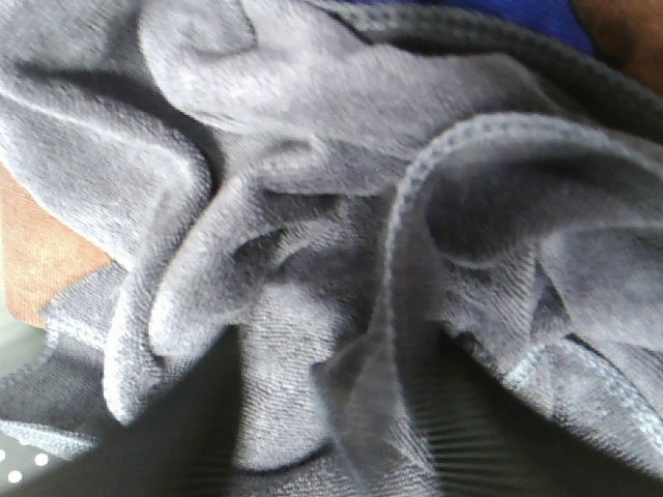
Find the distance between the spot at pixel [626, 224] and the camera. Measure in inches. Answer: Close to 4.1 in.
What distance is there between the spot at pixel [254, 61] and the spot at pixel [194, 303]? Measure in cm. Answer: The distance is about 6.8 cm.
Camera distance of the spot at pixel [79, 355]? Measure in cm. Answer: The camera is 20.7 cm from the spot at pixel [79, 355].
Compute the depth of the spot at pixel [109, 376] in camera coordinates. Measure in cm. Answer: Maybe 15.2 cm.
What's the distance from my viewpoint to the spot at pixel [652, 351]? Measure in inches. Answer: I'd say 5.5 in.
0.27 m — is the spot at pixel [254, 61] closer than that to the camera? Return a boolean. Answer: true
